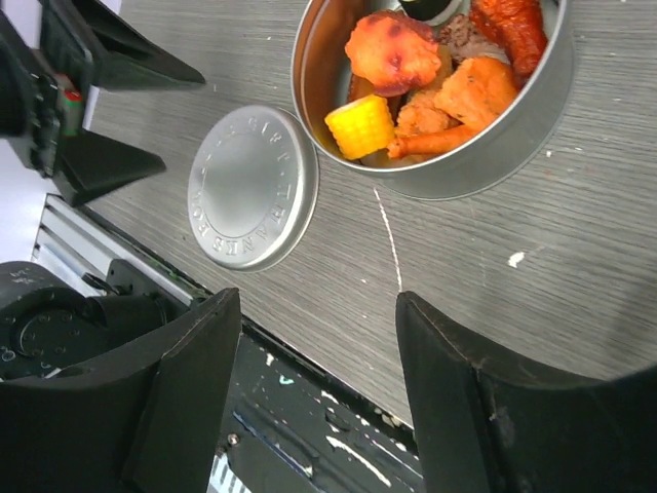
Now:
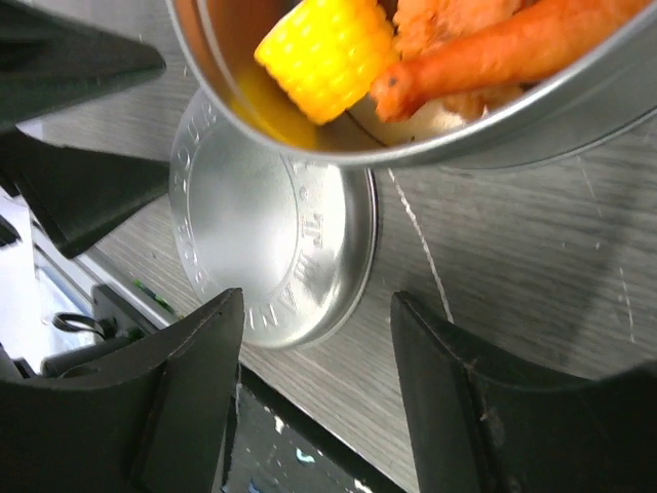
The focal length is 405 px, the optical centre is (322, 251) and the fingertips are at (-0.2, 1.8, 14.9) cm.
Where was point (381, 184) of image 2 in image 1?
[370, 201]
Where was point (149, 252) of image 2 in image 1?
[179, 235]
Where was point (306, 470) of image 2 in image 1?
[285, 391]
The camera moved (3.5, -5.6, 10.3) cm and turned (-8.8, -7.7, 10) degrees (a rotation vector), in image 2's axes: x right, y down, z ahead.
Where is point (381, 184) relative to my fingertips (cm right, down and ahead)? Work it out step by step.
Same point in image 1: (370, 201)
Lens distortion: small
With the camera's turn undone = (370, 201) rotated by (8.8, 7.7, -10) degrees = (413, 121)
Shift in y = 121 − 184 = -63 px
Pixels from centre = 121 − 251 = -130 px
Depth = (focal length × move down − pixels from centre × move ahead) ÷ shift = (405 × (-5.6) − (-130) × 10.3) ÷ (-63) = (-2268 − (-1339)) ÷ (-63) = -929 ÷ (-63) = 14.7 cm
Right of the camera = (x − centre x) × depth ÷ focal length = (381 − 322) × 14.7 ÷ 405 = 2.1 cm
Down from the camera = (y − centre y) × depth ÷ focal length = (184 − 251) × 14.7 ÷ 405 = -2.4 cm
Offset = (right, down, depth) − fingertips = (2.1, -2.4, 14.7) − (-0.2, 1.8, 14.9) = (2.3, -4.2, -0.2) cm
Between the fingers? no
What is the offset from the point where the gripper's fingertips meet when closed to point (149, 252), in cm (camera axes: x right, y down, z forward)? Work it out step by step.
Same point in image 1: (179, 235)
Lens distortion: small
With the camera's turn undone = (179, 235) rotated by (8.8, 7.7, -10) degrees = (230, 194)
Shift in x = 230 − 149 = 81 px
Pixels from centre = 230 − 322 = -92 px
Depth = (focal length × move right − pixels from centre × move ahead) ÷ shift = (405 × 3.5 − (-92) × 10.3) ÷ 81 = (1417.5 − (-947.6)) ÷ 81 = 2365.1 ÷ 81 = 29.2 cm
Right of the camera ≈ -12.7 cm
Down from the camera ≈ 0.1 cm
Offset = (right, down, depth) − fingertips = (-12.7, 0.1, 29.2) − (-0.2, 1.8, 14.9) = (-12.5, -1.7, 14.3) cm
Between the fingers? no
